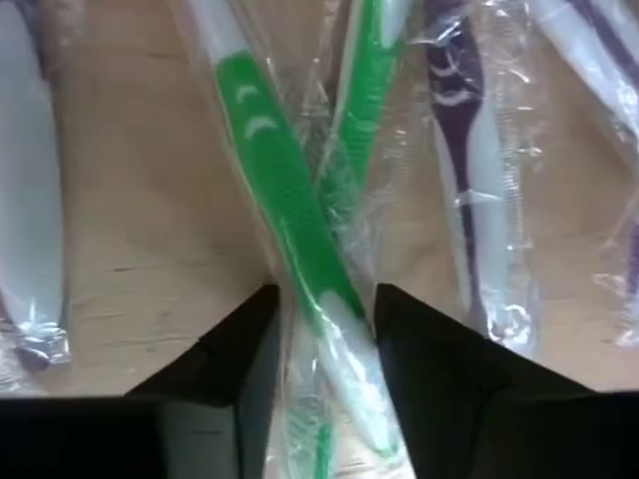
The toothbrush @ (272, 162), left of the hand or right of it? Left.
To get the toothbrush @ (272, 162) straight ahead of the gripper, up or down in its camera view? Up.
